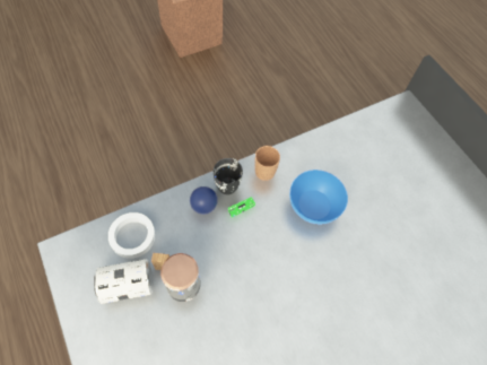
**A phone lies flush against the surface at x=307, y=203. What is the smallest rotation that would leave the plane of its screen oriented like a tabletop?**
About 0 deg.

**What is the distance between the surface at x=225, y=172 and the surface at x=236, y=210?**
About 10.6 cm.

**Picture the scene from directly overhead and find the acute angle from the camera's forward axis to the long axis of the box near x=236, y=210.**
About 56 deg.

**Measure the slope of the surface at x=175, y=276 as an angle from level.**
About 0 deg.

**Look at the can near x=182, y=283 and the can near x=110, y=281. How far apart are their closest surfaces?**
About 2.8 cm.

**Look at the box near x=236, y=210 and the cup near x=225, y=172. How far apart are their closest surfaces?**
About 3.0 cm.

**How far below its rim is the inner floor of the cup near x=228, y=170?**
About 7.6 cm.

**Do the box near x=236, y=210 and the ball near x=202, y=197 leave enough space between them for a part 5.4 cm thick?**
No.

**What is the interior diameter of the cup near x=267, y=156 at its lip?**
About 5.7 cm.

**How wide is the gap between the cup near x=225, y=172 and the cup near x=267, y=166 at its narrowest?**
About 4.0 cm.

